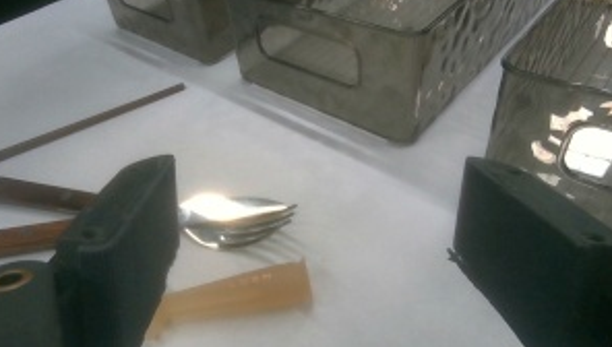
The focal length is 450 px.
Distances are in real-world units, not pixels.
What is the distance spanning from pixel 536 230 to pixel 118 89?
0.349 meters

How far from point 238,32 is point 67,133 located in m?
0.148

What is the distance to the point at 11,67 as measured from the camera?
402 mm

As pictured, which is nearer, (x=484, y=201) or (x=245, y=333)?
(x=484, y=201)

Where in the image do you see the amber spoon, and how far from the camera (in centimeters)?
(238, 296), 20.5 centimeters

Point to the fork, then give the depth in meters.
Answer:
(247,234), 0.240 meters

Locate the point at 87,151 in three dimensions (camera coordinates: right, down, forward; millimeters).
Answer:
(-153, -15, 303)

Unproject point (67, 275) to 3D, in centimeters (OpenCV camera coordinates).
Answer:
(-3.5, 1.5, 6.5)

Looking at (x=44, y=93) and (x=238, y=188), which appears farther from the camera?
(x=44, y=93)

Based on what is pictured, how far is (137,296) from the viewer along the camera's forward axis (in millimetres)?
74

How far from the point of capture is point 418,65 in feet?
0.784

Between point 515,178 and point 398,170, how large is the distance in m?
0.178

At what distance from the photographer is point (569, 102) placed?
0.188 m

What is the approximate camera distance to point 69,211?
258 mm

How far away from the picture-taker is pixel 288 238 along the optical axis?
0.238 m

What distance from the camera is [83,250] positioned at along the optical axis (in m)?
0.063

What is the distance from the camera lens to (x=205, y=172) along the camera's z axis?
279mm

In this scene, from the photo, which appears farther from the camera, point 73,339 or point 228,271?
point 228,271

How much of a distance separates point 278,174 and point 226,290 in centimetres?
8.7
